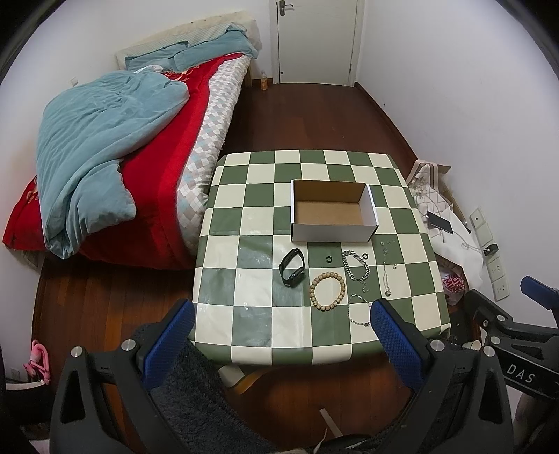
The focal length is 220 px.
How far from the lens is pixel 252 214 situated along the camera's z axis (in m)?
0.48

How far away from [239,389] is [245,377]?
0.139ft

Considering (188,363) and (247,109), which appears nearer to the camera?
(188,363)

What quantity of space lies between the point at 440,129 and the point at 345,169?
2.808ft

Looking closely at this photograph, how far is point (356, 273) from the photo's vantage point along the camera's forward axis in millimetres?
407

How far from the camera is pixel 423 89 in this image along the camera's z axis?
2.809 feet

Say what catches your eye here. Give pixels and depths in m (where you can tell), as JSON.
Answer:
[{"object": "thick silver chain bracelet", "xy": [355, 265]}, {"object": "white door", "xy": [314, 38]}, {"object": "thin pendant necklace", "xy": [385, 274]}, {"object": "wooden bead bracelet", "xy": [327, 292]}, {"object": "black smart band", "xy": [292, 267]}, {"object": "empty open cardboard box", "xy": [334, 214], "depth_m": 0.476}]

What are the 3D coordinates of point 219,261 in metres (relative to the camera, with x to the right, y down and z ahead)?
(-0.126, 0.050, 0.424)

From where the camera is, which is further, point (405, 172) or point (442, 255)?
point (405, 172)

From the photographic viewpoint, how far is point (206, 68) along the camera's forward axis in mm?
1048

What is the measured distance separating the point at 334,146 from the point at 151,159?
1090mm

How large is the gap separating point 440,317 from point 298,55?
2.33 m

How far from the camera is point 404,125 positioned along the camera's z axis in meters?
1.19

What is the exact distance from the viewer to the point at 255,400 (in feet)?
1.96

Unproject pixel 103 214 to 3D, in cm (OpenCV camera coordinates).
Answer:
(-44.3, -5.7, 39.4)

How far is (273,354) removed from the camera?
1.093 ft

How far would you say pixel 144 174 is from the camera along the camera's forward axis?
494 millimetres

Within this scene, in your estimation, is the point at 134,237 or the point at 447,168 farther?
the point at 447,168
